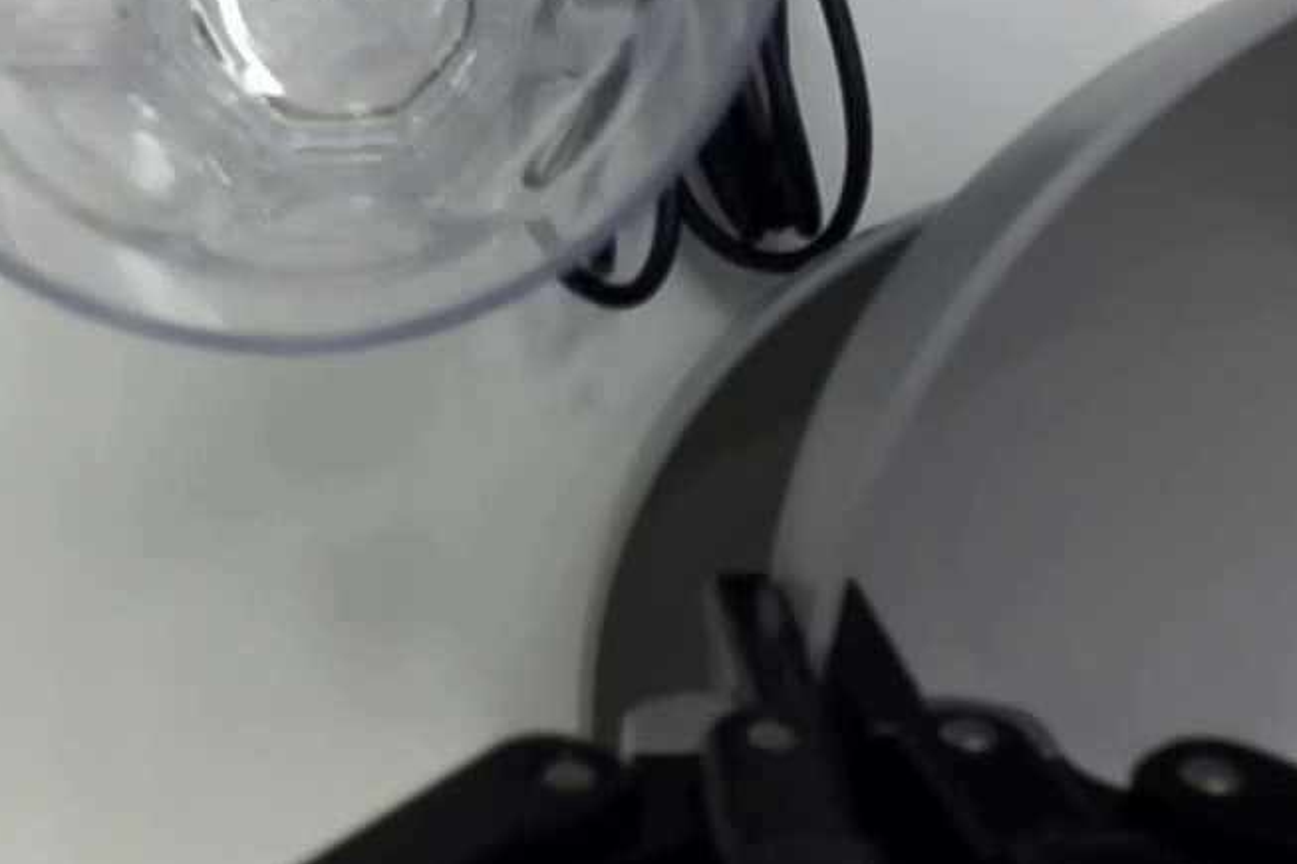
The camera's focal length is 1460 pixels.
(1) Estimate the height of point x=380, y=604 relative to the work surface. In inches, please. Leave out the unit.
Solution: 0.0
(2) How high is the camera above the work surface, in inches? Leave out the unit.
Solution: 11.3
